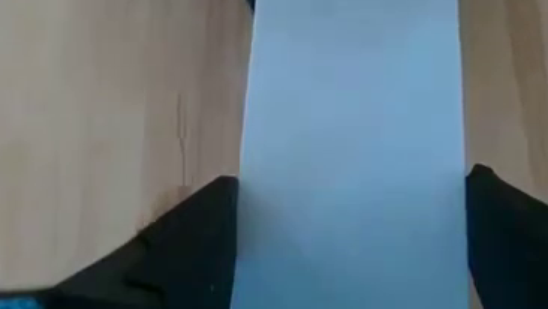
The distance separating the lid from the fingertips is 15 mm.
